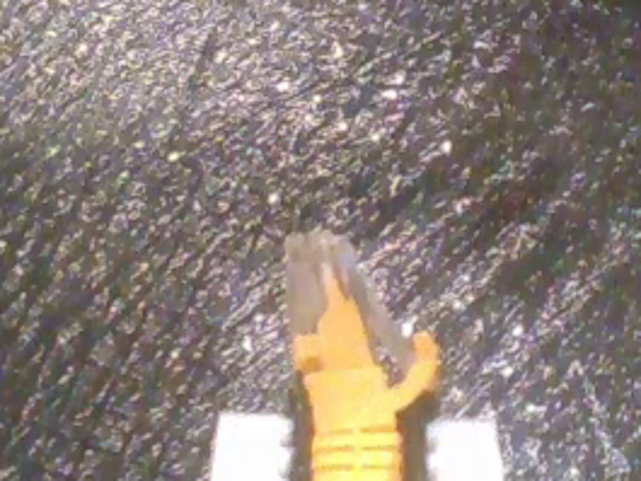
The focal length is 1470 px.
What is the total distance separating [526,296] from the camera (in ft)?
1.240

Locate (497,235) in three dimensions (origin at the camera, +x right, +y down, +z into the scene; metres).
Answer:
(0.045, -0.001, 0.378)

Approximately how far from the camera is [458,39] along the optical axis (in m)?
0.381

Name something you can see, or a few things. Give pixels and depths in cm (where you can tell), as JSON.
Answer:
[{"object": "small clear plug", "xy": [322, 274]}, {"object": "black bubble-wrap sheet", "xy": [66, 42], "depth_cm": 37.1}]

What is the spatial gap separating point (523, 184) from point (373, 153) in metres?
0.040

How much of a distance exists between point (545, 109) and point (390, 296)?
0.209 feet

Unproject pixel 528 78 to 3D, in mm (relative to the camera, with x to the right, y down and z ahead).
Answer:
(54, -42, 382)

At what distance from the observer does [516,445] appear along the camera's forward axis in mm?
374

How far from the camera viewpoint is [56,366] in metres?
0.366

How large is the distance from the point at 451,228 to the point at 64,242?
9.7cm

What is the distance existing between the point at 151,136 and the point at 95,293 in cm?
4.1

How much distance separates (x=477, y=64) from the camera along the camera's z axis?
38.1cm

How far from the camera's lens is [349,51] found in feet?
1.239

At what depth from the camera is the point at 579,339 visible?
1.241 feet

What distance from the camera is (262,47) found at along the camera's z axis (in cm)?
37.6
